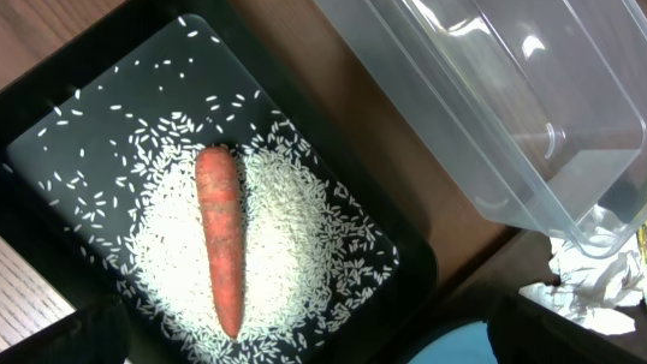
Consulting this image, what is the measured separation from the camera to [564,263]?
346 millimetres

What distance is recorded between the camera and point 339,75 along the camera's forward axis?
30.2 cm

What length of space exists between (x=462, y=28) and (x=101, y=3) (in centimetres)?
27.5

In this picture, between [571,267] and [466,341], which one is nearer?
[466,341]

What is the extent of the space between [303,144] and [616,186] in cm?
22.2

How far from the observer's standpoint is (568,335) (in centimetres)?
7.1

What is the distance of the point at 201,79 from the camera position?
0.889 feet

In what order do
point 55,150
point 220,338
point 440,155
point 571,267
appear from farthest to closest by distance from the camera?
point 571,267
point 440,155
point 220,338
point 55,150

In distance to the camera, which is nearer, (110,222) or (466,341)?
(110,222)

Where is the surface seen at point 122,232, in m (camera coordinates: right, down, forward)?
(-0.136, 0.034, 0.257)

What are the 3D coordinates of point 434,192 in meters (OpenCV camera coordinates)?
(0.090, 0.009, 0.323)

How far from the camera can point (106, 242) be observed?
25.5 centimetres

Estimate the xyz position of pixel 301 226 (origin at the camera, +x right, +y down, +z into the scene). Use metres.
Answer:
(-0.017, 0.033, 0.290)

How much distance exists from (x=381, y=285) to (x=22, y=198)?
0.848 ft

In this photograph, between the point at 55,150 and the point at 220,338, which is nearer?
the point at 55,150

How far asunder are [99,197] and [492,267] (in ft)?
1.01

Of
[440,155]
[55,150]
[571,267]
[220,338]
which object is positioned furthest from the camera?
[571,267]

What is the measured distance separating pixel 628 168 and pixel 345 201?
203 mm

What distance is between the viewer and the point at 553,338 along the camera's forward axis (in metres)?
0.07

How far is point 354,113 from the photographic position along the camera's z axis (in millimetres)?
305

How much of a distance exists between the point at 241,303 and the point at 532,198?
0.671ft

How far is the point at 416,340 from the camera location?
0.31m

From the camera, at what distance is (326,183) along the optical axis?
0.29m
